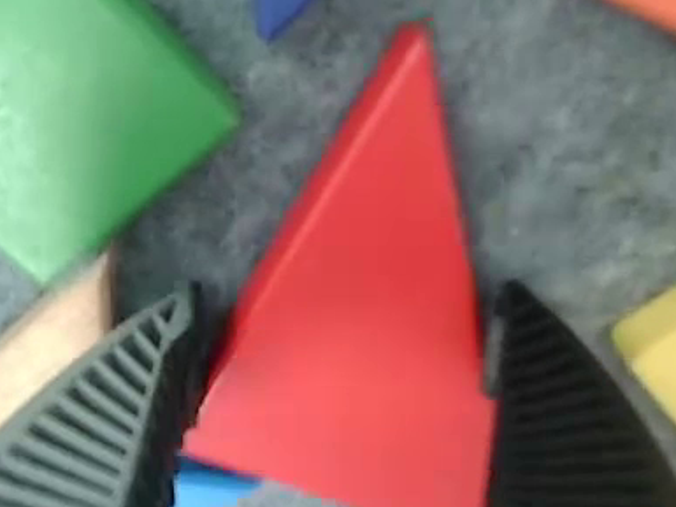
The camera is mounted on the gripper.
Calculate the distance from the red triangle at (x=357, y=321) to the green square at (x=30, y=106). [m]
~0.051 m
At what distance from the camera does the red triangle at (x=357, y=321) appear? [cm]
The red triangle at (x=357, y=321) sits about 11.0 cm away.
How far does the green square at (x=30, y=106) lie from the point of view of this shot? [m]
0.089 m or so.
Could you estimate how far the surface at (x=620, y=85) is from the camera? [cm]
10.3 cm from the camera.
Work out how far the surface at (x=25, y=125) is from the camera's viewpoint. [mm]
Close to 91 mm.
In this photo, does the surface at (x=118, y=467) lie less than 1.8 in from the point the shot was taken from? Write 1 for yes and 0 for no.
0
